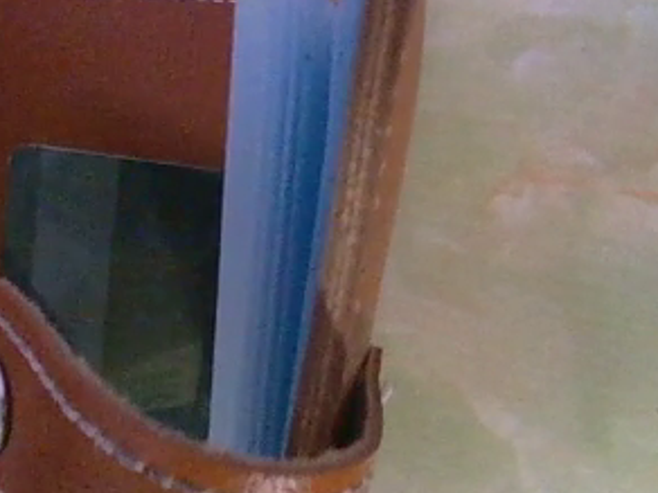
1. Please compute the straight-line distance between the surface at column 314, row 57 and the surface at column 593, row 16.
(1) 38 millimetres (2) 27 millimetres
(1) 38 millimetres
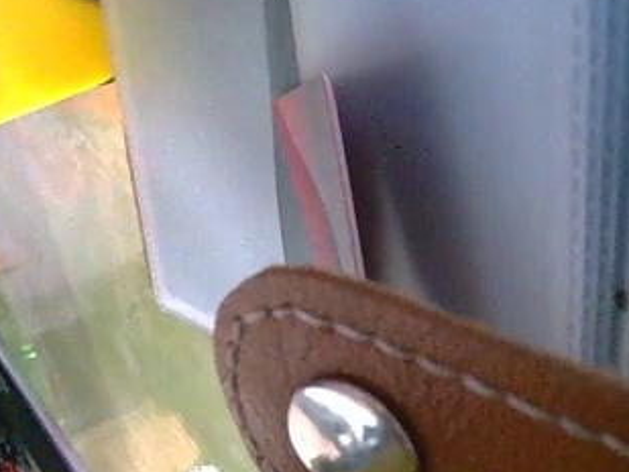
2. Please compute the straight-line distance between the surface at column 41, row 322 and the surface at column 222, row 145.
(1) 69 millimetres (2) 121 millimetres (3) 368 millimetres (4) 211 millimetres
(4) 211 millimetres
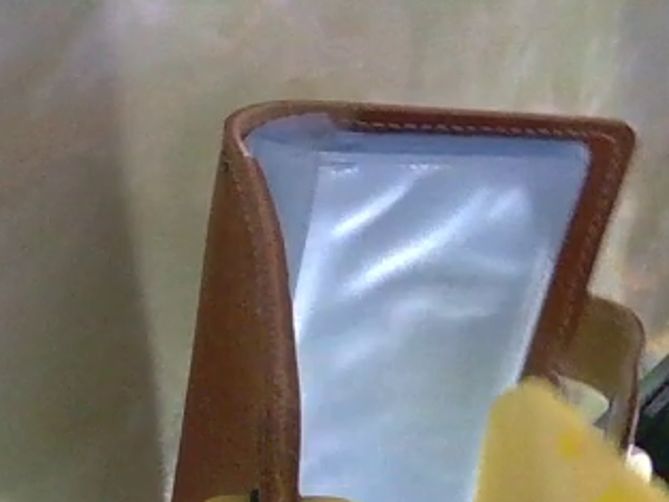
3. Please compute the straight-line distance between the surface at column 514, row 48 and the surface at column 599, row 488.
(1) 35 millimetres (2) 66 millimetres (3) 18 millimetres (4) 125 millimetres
(4) 125 millimetres
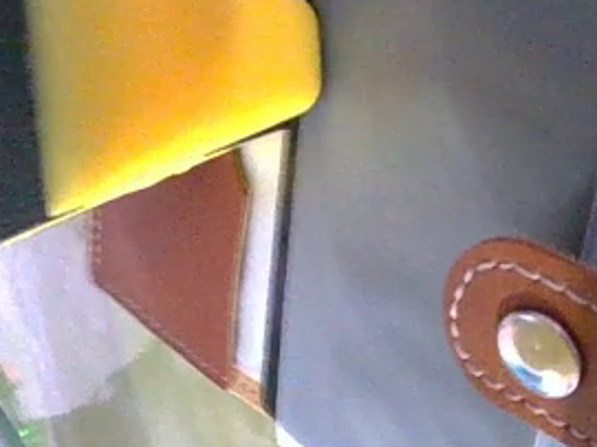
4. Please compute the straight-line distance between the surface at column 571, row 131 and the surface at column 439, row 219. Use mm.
24 millimetres
